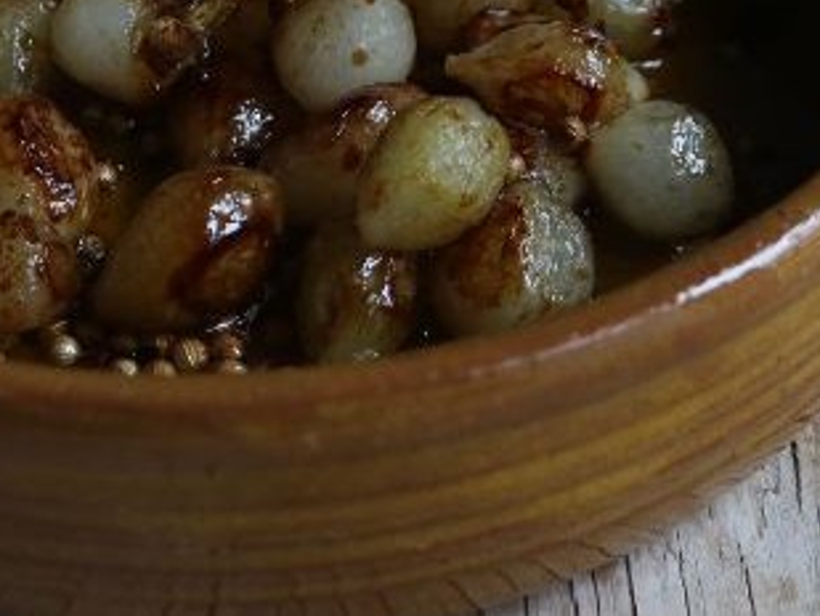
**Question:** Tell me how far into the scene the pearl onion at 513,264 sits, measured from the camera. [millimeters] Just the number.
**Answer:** 483

